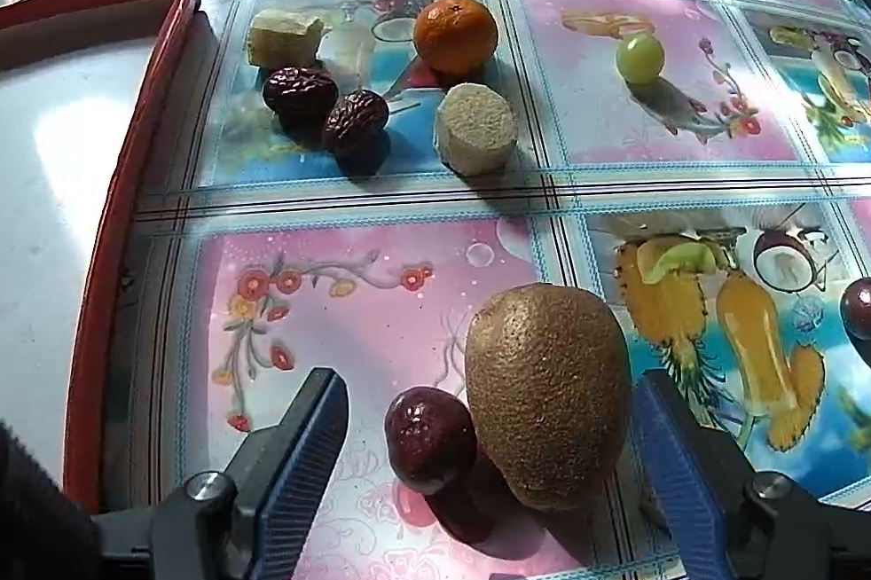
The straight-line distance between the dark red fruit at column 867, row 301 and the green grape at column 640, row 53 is 148 millimeters.
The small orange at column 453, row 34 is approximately 35 millimeters in width.
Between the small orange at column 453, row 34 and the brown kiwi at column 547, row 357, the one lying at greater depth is the small orange.
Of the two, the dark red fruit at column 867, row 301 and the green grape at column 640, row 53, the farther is the green grape.
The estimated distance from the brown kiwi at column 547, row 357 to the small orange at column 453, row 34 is 144 millimeters.
